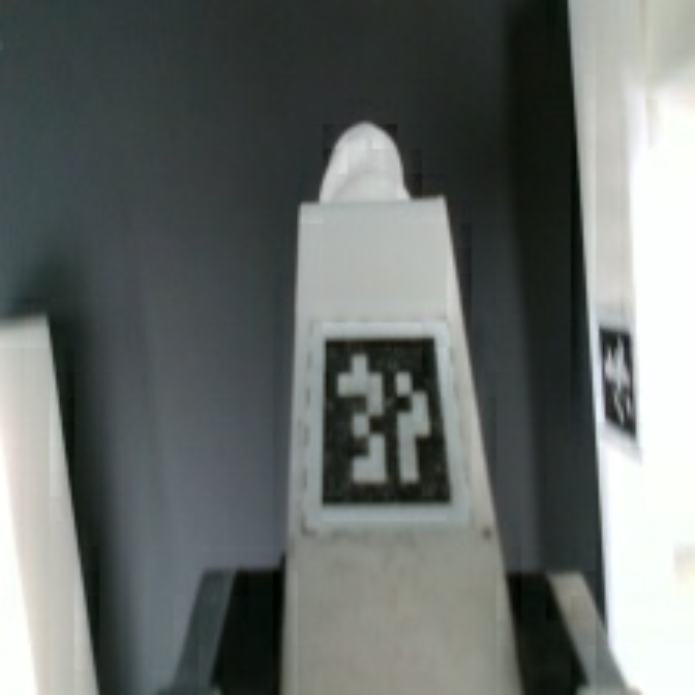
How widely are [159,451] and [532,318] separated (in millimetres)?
134

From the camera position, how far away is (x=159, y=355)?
173 millimetres

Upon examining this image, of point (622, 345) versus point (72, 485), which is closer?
point (622, 345)

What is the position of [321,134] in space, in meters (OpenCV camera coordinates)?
(-0.011, -0.040, 0.169)

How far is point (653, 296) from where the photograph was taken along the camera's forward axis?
139mm

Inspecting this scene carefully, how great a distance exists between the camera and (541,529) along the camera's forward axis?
17.5 cm

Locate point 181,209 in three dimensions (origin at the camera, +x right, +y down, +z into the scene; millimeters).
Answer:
(-59, -26, 171)

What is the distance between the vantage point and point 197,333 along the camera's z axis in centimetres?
17.3

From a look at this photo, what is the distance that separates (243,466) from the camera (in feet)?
0.574

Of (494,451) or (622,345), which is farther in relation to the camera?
(494,451)

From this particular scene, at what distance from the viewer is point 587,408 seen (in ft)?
0.565

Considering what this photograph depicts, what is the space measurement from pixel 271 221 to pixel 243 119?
22mm

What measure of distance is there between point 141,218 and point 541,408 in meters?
0.145

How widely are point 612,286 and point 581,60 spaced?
0.043 meters

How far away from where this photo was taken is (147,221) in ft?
0.560

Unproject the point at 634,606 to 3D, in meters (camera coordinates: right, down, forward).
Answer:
(0.089, 0.047, 0.156)

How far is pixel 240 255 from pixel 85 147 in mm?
57

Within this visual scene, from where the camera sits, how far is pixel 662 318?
0.169 meters

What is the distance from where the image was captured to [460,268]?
0.559 ft
